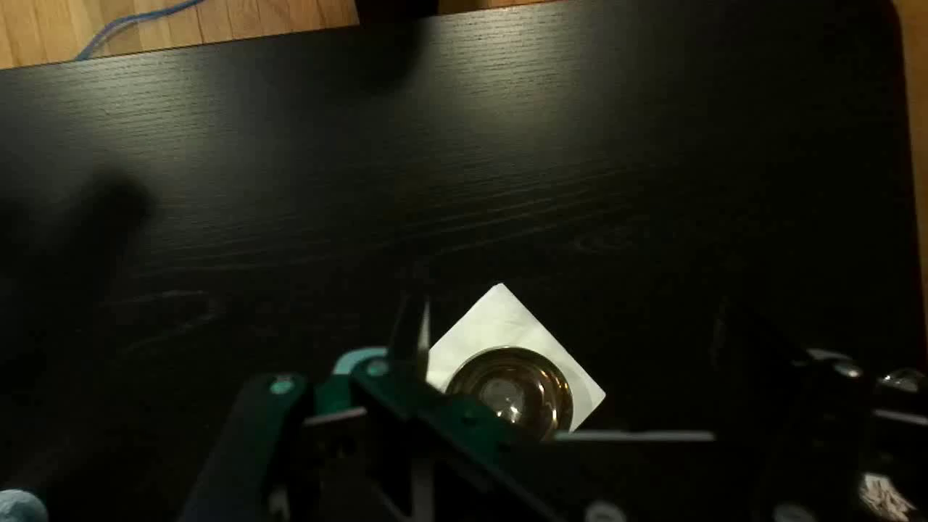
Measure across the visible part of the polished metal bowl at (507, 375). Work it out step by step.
Physical size ≈ 11.3 cm
Edge pixels: (467, 360), (572, 413)
Apparent size = √((572 − 467)² + (413 − 360)²) = 118 px
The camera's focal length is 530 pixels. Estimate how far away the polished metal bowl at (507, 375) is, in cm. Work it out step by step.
Distance from the camera = focal length × physical size / apparent size = 530 × 11.3 / 118 = 50.8 cm
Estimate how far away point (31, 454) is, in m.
0.497
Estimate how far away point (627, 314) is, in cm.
55.0
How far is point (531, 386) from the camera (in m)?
0.514
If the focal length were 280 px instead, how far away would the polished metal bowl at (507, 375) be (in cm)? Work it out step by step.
Distance from the camera = focal length × physical size / apparent size = 280 × 11.3 / 118 = 26.8 cm
